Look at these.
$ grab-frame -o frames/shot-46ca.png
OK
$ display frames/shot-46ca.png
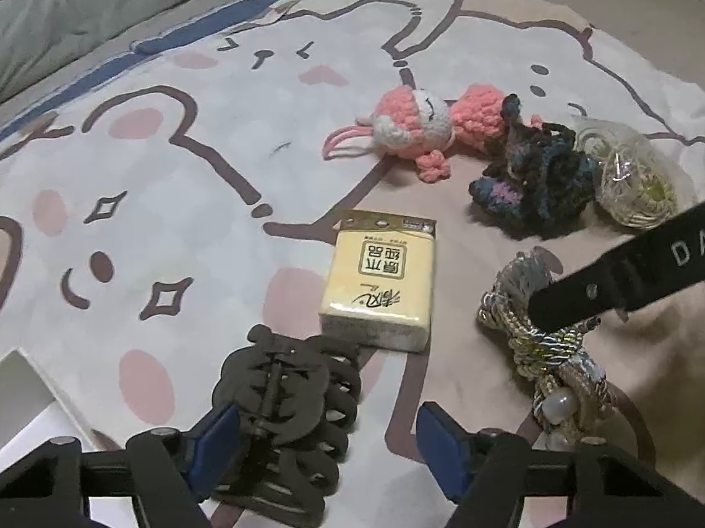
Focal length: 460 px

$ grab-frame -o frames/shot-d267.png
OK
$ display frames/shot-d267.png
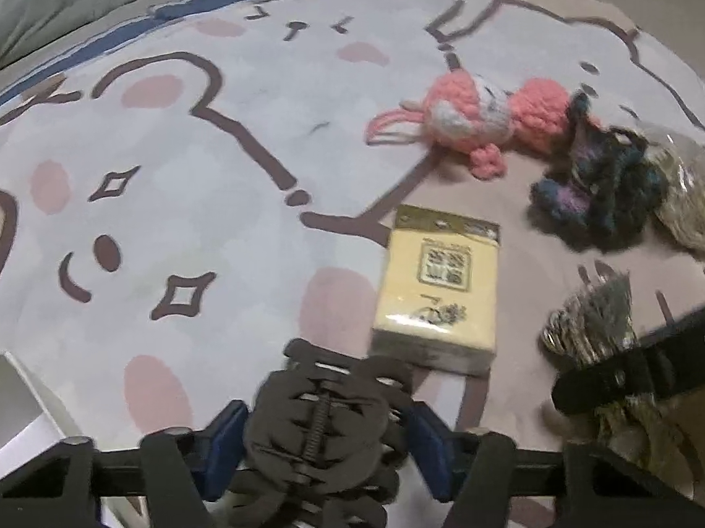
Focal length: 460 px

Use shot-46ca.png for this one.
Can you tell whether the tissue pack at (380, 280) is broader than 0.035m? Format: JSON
{"result": true}
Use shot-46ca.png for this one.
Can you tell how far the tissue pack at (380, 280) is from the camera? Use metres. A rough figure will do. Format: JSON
{"result_m": 0.23}
